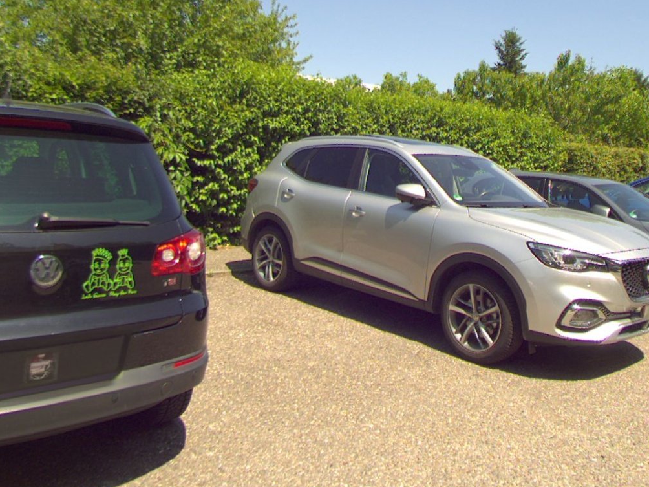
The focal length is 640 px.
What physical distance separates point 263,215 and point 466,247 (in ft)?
9.01

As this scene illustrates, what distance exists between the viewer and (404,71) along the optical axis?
4477 centimetres

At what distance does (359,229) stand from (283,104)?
4070mm

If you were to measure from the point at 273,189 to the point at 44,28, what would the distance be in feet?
19.1

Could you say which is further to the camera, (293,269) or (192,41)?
(192,41)

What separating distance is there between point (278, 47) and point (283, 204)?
7.80 m

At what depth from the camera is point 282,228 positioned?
683 cm

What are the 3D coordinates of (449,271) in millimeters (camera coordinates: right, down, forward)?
(1030, 222, 5258)

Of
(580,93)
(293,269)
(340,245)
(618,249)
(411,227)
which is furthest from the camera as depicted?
(580,93)

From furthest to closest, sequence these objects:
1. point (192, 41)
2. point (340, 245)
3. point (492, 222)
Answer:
point (192, 41)
point (340, 245)
point (492, 222)

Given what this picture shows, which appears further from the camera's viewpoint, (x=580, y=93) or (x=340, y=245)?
(x=580, y=93)

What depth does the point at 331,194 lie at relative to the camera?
622cm

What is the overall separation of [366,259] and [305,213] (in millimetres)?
950

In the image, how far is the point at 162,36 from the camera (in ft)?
34.7

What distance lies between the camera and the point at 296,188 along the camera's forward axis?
6.59 meters

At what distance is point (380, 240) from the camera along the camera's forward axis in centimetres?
565

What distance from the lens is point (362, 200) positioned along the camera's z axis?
5.87 meters

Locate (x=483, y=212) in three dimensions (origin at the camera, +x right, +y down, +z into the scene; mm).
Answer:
(1238, -232, 4917)

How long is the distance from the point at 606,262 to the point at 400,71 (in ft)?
138

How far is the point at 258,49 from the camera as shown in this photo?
1240 centimetres

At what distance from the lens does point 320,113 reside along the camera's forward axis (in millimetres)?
9544

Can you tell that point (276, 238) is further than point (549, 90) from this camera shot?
No

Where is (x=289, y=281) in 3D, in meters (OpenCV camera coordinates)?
(-0.35, 0.37, 6.81)
